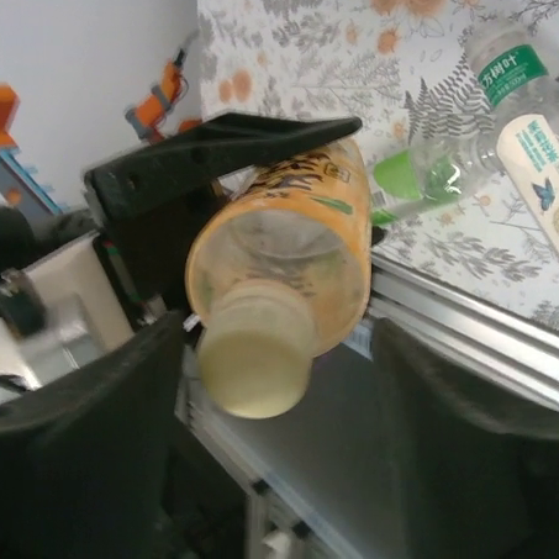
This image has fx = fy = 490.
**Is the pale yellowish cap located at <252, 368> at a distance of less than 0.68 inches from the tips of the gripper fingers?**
no

